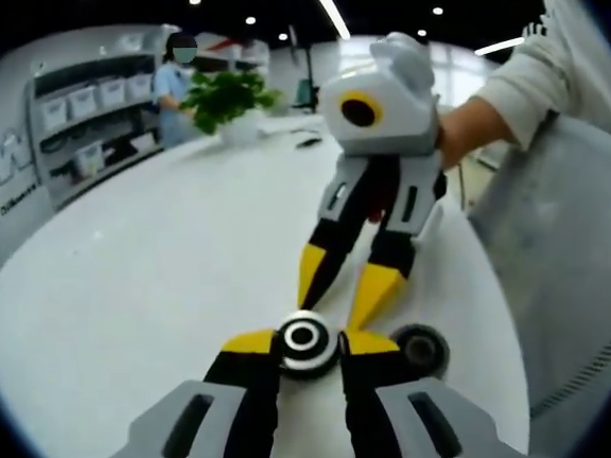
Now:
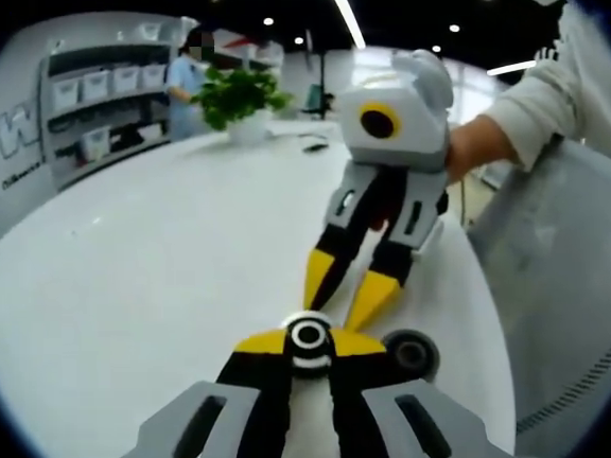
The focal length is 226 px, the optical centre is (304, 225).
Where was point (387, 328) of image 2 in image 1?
[394, 323]
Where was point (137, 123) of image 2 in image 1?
[129, 134]
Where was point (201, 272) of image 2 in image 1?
[199, 281]
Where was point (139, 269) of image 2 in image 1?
[139, 283]
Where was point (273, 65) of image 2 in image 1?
[259, 63]
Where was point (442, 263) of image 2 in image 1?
[445, 251]
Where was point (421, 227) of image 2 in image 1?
[419, 212]
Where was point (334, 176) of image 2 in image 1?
[328, 170]
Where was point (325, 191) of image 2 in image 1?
[319, 186]
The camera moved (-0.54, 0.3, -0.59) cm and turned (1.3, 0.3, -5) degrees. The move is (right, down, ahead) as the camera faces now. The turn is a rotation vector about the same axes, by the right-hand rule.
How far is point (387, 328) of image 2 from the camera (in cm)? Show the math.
Same point in image 1: (394, 323)
Lens distortion: too large to triangulate
Depth by eye: about 14.5 cm
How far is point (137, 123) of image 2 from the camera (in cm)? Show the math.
Same point in image 1: (129, 134)
Lens distortion: too large to triangulate
Depth by eye: about 182.2 cm
